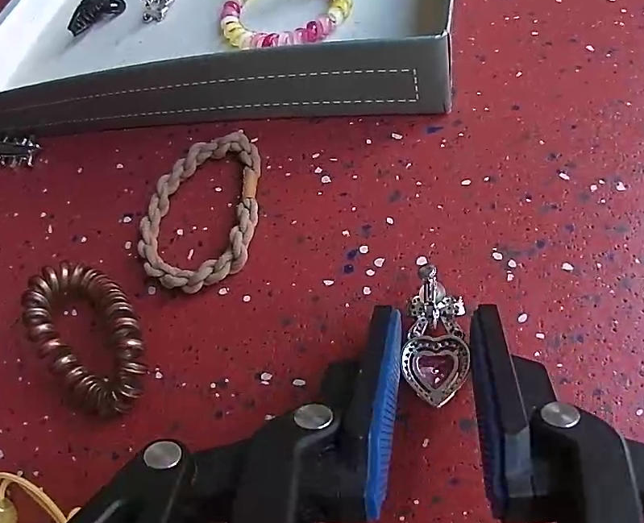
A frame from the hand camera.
From this vantage point, how far off is the point at column 442, row 317?
12.8 cm
What's the depth to the point at column 143, row 44?
23.1 cm
What distance separates the point at column 509, row 7 from the camera?
18.8 cm
Find the depth of the point at column 370, row 162.
16.8 cm
Could you estimate how far the point at column 139, row 72 is from the camera?
17.2 cm
